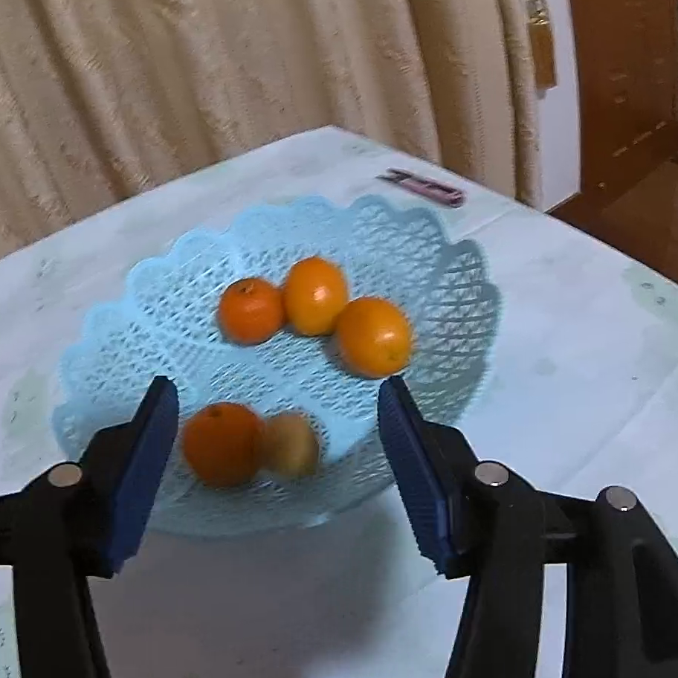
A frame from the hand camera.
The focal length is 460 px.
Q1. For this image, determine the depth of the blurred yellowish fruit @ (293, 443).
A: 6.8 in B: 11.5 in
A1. A

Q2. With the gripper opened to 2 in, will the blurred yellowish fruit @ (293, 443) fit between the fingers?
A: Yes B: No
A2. A

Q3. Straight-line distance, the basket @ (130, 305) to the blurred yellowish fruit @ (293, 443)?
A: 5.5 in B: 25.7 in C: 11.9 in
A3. A

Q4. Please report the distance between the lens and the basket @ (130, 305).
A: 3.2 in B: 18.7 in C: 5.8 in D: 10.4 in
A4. D

